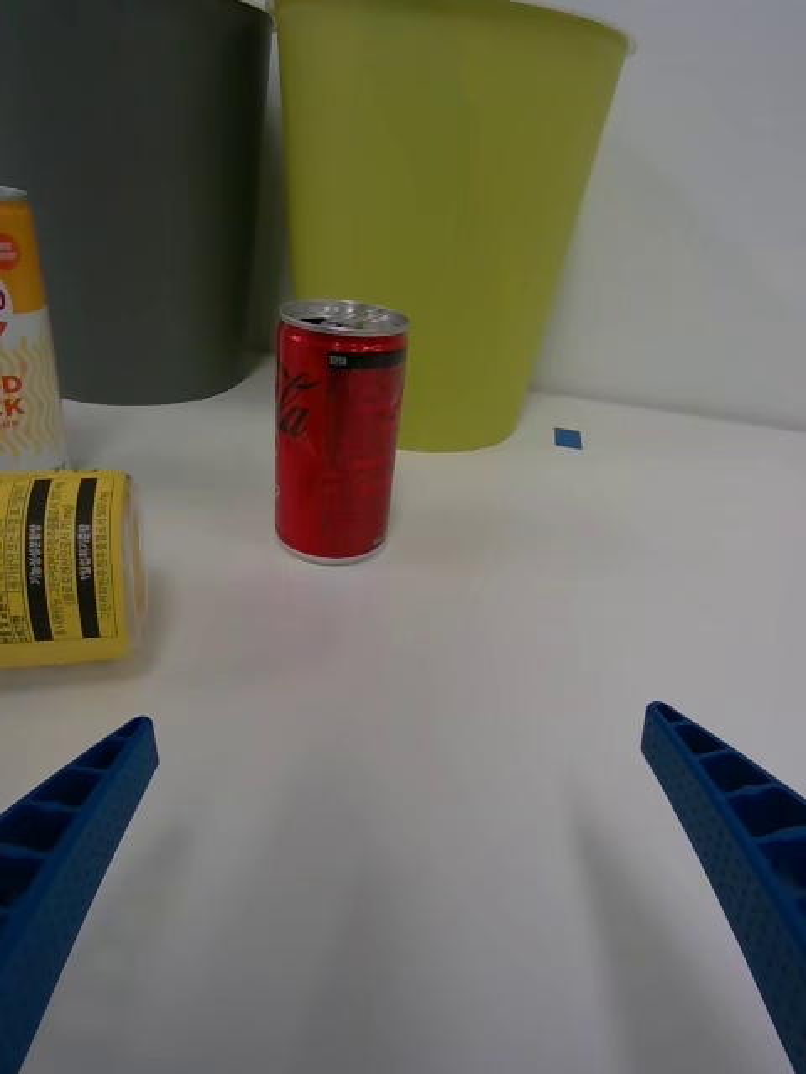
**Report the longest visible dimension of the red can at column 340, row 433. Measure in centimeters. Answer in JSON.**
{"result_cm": 11.1}

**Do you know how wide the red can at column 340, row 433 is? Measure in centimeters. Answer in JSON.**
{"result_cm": 5.1}

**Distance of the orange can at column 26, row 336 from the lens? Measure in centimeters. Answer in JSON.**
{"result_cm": 27.8}

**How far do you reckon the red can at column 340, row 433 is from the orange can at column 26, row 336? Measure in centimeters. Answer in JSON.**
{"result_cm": 14.4}

